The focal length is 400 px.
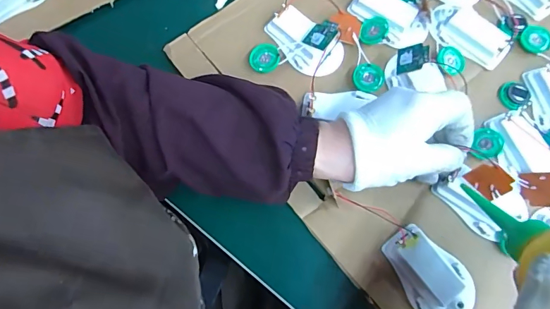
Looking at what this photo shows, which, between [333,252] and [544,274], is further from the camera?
[333,252]

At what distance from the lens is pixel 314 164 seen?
29.2 cm

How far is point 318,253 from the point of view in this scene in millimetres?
339

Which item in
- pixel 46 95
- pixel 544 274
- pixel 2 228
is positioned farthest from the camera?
pixel 46 95

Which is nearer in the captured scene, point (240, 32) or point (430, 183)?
point (430, 183)

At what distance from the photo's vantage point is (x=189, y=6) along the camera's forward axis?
409mm

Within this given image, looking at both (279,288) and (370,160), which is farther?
(279,288)

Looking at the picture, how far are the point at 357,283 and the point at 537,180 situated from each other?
17.3 centimetres

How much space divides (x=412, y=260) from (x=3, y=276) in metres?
0.270

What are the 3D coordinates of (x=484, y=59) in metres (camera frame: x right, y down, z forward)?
(0.201, -0.091, 0.382)

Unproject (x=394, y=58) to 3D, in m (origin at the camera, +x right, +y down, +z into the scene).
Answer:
(0.117, -0.093, 0.389)

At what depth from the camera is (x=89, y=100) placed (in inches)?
10.99

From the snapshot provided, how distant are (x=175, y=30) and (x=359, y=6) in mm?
186

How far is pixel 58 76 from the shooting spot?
0.871 feet

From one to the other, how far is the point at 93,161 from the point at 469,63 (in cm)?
34.9

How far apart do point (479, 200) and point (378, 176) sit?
0.077m

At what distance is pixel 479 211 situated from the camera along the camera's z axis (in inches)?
13.12

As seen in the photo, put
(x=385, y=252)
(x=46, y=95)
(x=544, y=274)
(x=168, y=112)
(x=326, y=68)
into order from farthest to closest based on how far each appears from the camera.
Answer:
(x=326, y=68)
(x=385, y=252)
(x=168, y=112)
(x=46, y=95)
(x=544, y=274)

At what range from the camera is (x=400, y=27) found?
0.383 meters

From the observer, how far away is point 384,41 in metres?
0.391

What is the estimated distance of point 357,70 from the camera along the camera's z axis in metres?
0.375

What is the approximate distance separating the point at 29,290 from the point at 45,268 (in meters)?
0.013

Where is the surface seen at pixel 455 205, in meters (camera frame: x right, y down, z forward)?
(0.155, 0.044, 0.341)
